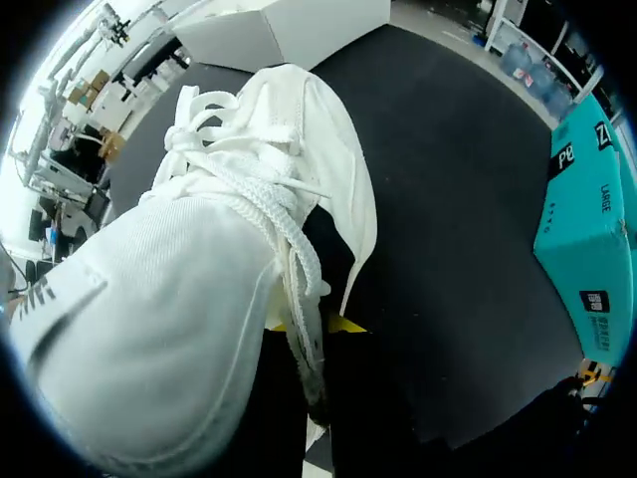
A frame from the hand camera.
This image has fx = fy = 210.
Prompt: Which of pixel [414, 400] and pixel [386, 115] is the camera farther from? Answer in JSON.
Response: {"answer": "pixel [386, 115]"}

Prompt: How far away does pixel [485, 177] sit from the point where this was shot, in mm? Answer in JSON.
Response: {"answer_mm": 189}

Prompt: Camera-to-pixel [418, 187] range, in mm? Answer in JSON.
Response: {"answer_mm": 202}

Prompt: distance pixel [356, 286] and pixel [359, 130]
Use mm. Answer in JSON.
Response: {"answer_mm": 174}

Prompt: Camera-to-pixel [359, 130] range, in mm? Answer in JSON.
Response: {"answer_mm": 224}

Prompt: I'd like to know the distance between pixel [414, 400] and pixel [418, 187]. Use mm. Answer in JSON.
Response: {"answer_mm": 237}

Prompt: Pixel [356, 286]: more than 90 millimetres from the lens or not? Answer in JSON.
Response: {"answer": true}

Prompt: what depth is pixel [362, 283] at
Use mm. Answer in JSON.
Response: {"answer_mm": 196}

